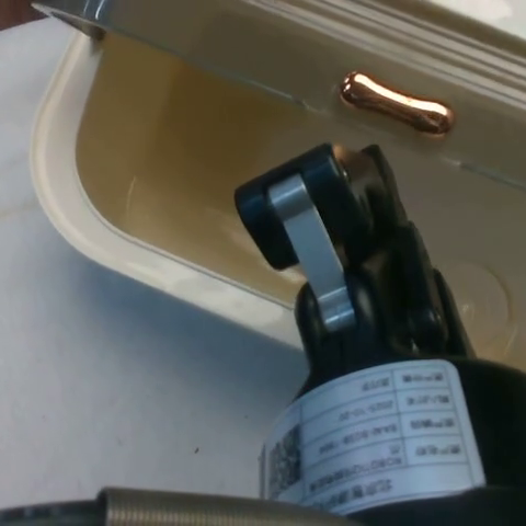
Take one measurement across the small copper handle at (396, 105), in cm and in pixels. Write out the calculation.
True size ≈ 1.1 cm
Edge pixels: (392, 117), (401, 92)
Size in the image = √((401 − 392)² + (117 − 92)²) = 27 px
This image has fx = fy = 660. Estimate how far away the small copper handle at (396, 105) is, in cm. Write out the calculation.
Distance from the camera = focal length × true size / size in the image = 660 × 1.1 / 27 = 26.9 cm
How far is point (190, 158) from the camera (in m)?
0.489
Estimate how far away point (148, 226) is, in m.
0.481
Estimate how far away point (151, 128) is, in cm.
47.6
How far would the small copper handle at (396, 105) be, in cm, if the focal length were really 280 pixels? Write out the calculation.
Distance from the camera = focal length × true size / size in the image = 280 × 1.1 / 27 = 11.4 cm
